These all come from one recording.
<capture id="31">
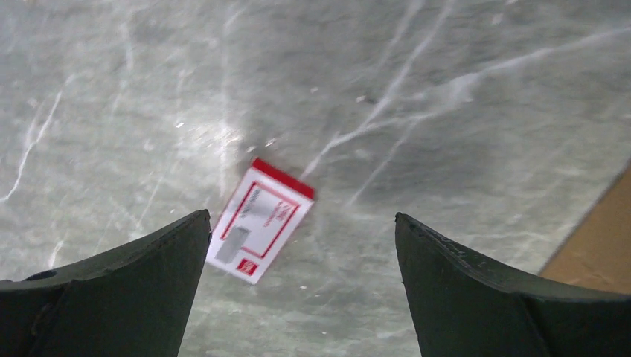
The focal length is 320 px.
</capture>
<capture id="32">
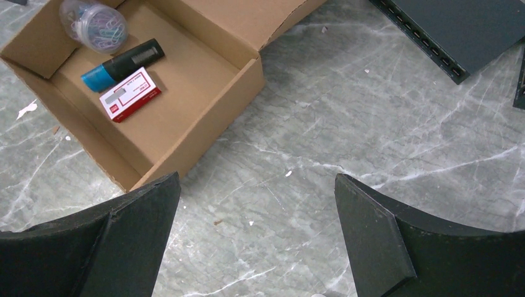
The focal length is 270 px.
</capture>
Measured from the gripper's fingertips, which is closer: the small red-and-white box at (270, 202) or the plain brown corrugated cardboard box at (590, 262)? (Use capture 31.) The small red-and-white box
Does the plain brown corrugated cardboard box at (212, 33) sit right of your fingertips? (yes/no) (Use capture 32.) No
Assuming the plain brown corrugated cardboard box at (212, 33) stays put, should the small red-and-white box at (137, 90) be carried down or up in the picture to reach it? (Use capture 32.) Up
